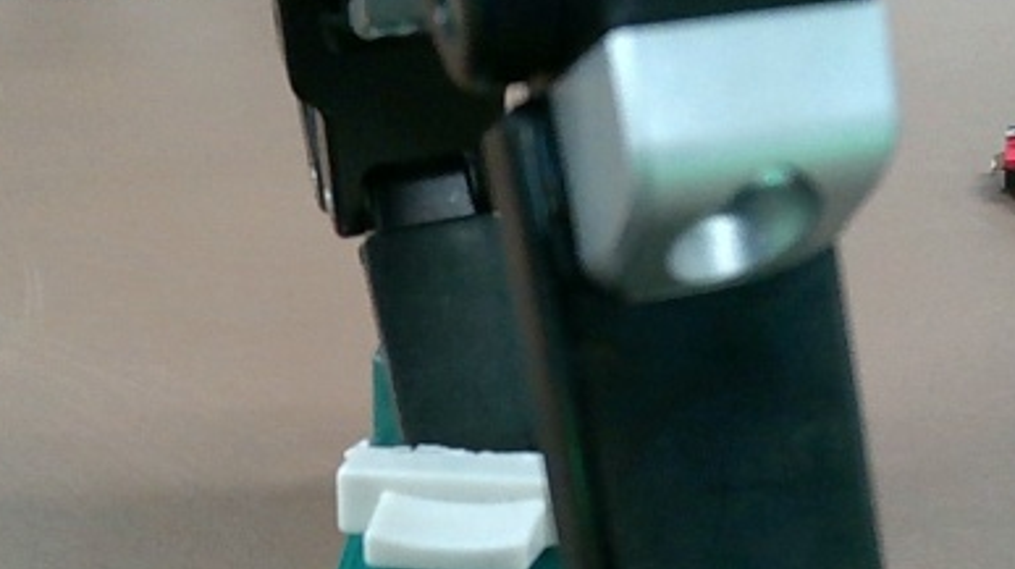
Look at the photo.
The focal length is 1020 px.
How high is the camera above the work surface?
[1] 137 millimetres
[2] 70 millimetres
[1]
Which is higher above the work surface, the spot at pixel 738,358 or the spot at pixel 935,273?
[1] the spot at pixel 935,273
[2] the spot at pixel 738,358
[2]
